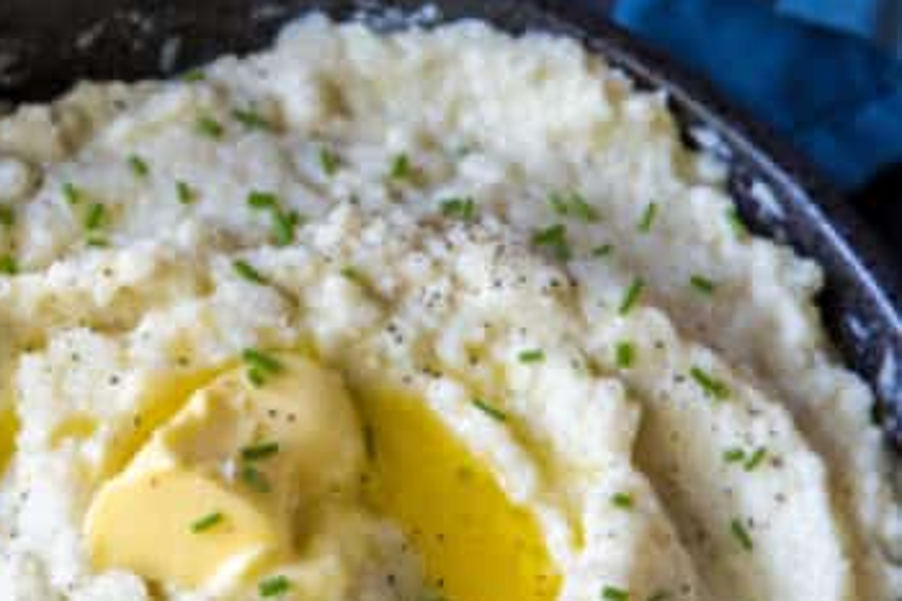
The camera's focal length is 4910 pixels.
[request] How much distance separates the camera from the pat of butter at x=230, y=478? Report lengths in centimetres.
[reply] 76 centimetres from the camera.
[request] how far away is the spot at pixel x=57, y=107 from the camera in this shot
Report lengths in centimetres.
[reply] Roughly 82 centimetres.
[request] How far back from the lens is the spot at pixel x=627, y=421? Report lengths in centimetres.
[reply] It's roughly 77 centimetres from the lens.
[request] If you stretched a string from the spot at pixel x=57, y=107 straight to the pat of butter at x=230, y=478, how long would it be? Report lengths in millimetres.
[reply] Looks like 89 millimetres.
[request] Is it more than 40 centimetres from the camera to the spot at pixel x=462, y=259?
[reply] Yes
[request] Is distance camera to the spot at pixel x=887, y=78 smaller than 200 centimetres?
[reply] Yes
